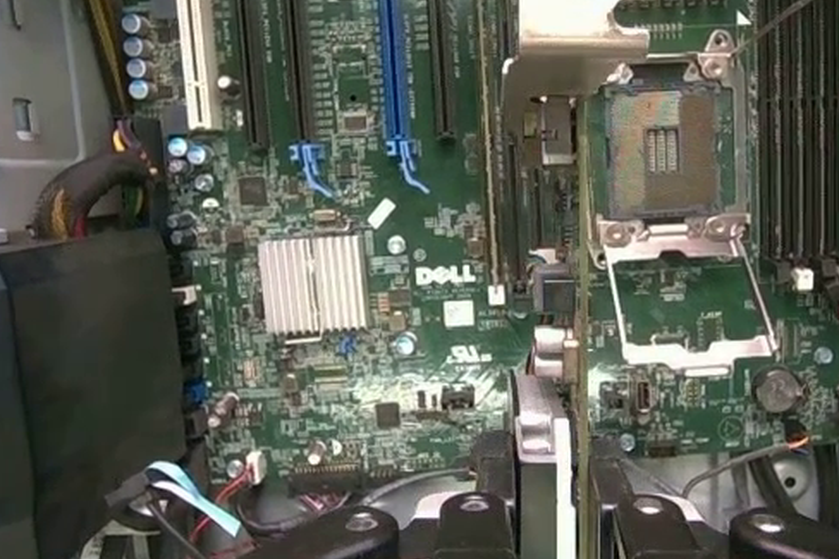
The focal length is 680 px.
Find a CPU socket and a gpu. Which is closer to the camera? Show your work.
CPU socket: pixel (666, 153), depth ≈ 30.3 cm
Gpu: pixel (542, 456), depth ≈ 13.0 cm
Compare the depths: 13.0 < 30.3
Closer to the camera: gpu
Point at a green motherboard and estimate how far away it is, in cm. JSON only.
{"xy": [410, 276], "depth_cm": 30.6}
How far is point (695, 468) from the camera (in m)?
0.326
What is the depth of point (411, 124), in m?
0.298
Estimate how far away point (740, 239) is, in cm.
30.8
